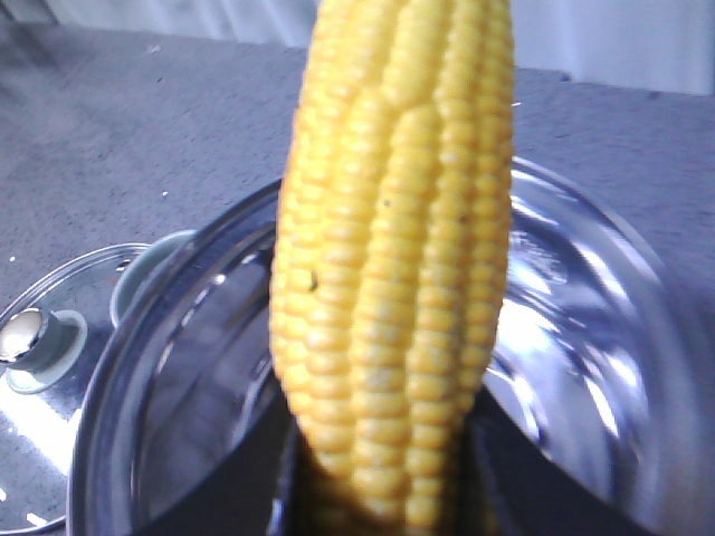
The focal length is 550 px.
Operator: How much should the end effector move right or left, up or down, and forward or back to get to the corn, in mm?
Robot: right: 3mm; up: 39mm; back: 24mm
